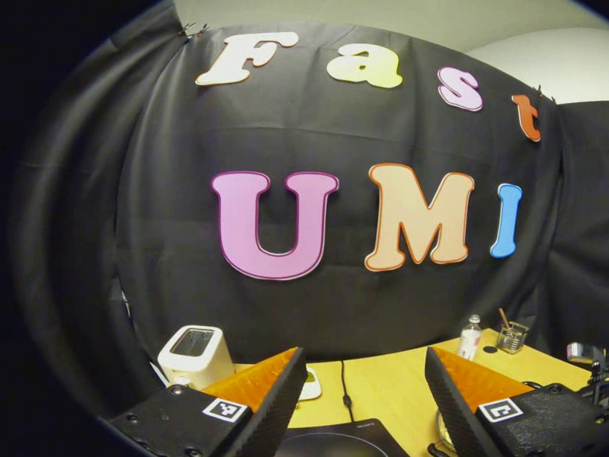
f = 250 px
please estimate depth for pixel (528, 92)
Answer:
Around 55.6 cm
Determine the distance from pixel (413, 69) to pixel (528, 92).
Answer:
Around 63.7 cm
What's the distance from my viewpoint to pixel (551, 120)?
Answer:
Around 56.5 cm
camera to pixel (203, 124) distance pls
Answer:
Around 55.7 cm
